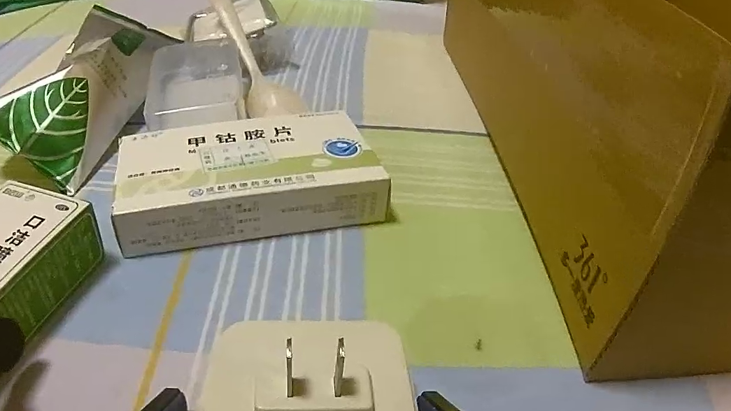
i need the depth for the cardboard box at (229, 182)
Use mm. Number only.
220
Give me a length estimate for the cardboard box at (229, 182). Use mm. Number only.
118
